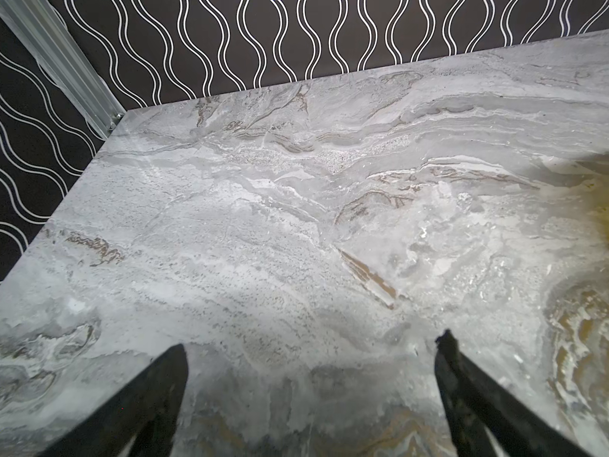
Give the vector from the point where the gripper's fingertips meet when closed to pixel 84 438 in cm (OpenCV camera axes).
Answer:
(-5.2, -0.4, -3.5)

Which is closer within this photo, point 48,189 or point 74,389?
point 74,389

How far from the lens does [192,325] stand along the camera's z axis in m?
0.174

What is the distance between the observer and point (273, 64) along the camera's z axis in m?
0.381

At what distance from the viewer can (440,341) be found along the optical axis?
143mm

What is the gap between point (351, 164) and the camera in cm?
23.9

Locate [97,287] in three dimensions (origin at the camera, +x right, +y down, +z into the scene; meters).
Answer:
(-0.159, 0.042, 0.205)

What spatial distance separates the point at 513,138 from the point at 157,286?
32.6 cm

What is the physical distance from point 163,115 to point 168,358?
1.168 ft

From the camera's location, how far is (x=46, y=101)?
34.0cm

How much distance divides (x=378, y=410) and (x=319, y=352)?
40 mm

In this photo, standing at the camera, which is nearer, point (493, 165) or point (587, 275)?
point (587, 275)

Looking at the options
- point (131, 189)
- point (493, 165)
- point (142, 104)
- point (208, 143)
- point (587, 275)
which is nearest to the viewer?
point (587, 275)

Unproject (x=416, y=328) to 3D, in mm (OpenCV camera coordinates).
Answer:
(66, 55, 149)

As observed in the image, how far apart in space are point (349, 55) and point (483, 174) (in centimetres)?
27.4

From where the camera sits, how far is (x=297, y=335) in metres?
0.158

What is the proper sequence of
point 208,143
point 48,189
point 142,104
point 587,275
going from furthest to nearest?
point 142,104
point 48,189
point 208,143
point 587,275

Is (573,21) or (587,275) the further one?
(573,21)

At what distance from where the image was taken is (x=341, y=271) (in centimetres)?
17.8

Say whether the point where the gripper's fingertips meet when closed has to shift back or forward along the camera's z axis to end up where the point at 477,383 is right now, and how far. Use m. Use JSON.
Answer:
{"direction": "back", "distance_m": 0.023}

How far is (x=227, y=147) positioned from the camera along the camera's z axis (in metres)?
0.286

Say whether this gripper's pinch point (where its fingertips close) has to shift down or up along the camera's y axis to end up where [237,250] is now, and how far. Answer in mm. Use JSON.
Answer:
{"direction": "up", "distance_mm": 32}

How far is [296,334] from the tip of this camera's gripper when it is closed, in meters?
0.065

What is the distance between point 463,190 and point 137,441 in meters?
0.233

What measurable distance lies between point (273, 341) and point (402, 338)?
0.077 meters

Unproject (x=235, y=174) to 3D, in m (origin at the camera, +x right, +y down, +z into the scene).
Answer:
(-0.069, -0.051, 0.258)

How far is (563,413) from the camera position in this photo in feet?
0.385
